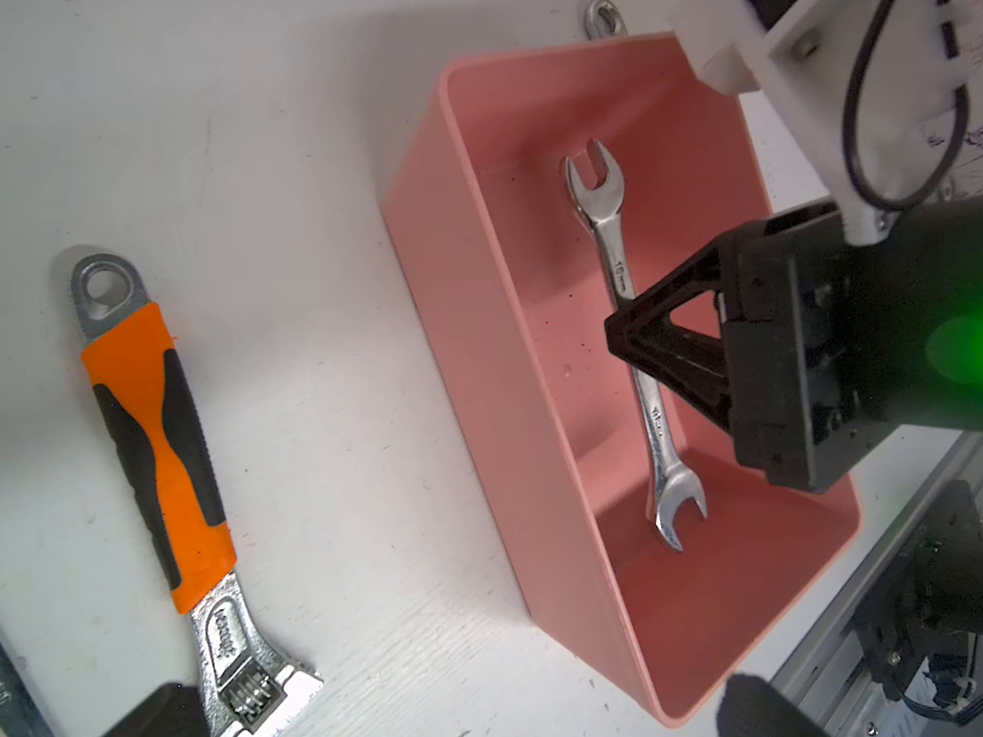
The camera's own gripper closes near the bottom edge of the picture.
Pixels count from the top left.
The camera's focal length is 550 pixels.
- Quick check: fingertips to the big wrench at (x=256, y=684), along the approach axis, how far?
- Still 72 mm.
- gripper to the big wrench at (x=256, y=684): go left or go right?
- Left, I think.
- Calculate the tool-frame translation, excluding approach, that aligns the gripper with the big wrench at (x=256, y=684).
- It's 77 mm to the left and 90 mm down in the gripper's frame.
